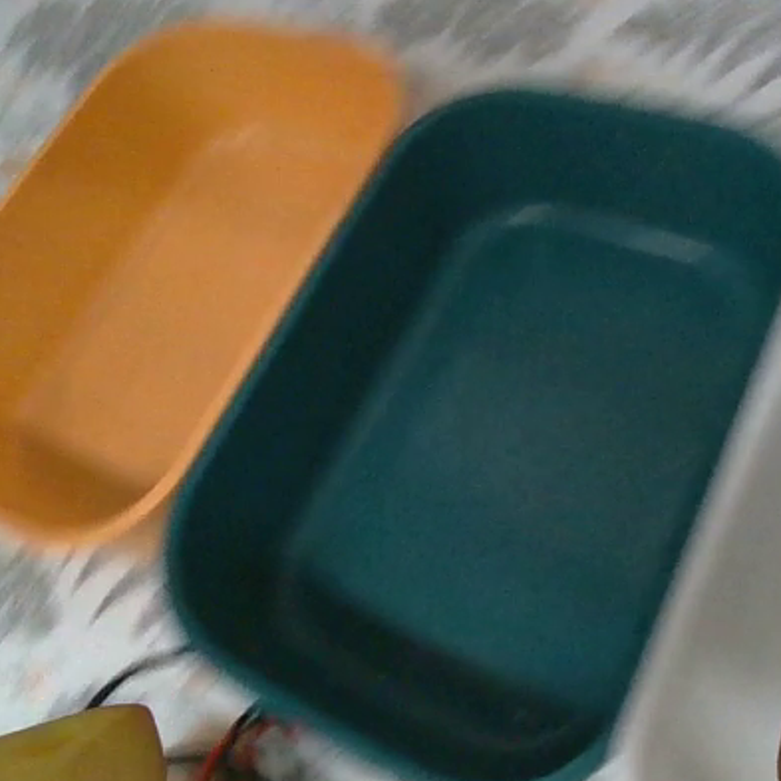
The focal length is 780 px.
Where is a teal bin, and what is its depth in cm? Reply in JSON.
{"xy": [438, 505], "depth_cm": 30.5}
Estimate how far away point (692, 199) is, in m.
0.313
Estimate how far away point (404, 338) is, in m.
0.334
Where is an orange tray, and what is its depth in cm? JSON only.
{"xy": [70, 364], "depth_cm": 37.7}
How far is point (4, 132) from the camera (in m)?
0.467
